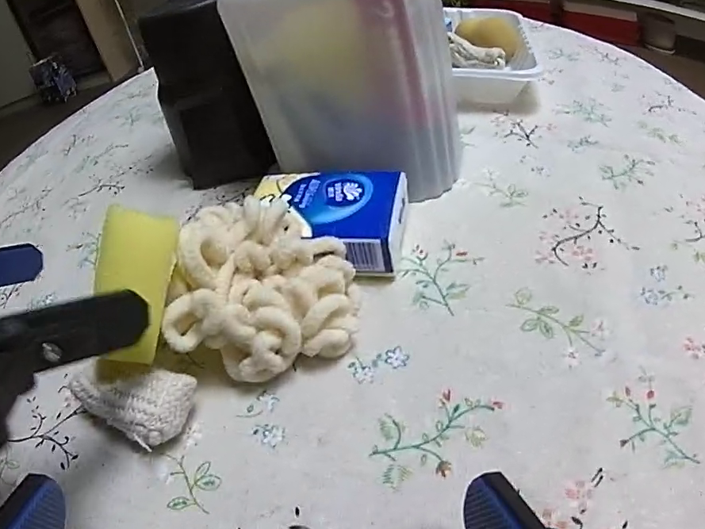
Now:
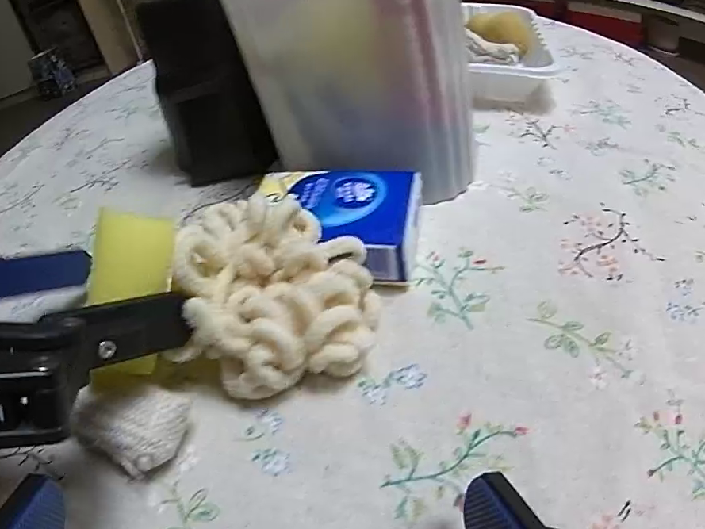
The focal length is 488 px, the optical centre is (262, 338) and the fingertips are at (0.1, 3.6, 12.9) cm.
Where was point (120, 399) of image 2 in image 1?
[132, 380]
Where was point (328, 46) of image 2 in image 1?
[318, 57]
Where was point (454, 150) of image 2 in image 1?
[438, 151]
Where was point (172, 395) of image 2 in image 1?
[179, 377]
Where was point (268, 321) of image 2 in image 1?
[273, 309]
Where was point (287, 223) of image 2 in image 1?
[278, 222]
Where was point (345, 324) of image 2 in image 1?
[337, 311]
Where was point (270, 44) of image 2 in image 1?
[264, 55]
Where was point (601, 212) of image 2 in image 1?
[579, 206]
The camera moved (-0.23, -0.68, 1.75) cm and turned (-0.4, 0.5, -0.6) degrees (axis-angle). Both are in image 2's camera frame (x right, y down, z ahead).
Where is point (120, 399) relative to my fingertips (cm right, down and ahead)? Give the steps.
Same point in image 1: (132, 380)
Lens distortion: small
With the camera's turn undone = (132, 380) rotated by (0.4, -0.5, 0.6) degrees = (127, 375)
Parallax in y = 375 - 399 = -24 px
Pixels from centre = 375 - 338 = 37 px
Depth = (focal length * move down - pixels from centre * move ahead) / parallax = (488 * (-0.68) - 37 * 1.75) / (-24) = (-331.84 - 64.75) / (-24) = -396.59 / (-24) = 16.5 cm
Right of the camera ~ -5.0 cm
Down from the camera ~ 2.1 cm
Offset = (right, down, depth) - fingertips = (-5.0, 2.1, 16.5) - (0.1, 3.6, 12.9) = (-5.1, -1.5, 3.6) cm
Between the fingers? no
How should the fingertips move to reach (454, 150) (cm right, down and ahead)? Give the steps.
Same point in image 1: (438, 151)
Lens distortion: too large to triangulate
Depth ~ 20.0 cm
Right of the camera ~ 8.8 cm
Down from the camera ~ -8.7 cm
Offset = (right, down, depth) - fingertips = (8.8, -8.7, 20.0) - (0.1, 3.6, 12.9) = (8.7, -12.3, 7.1) cm
Between the fingers? no
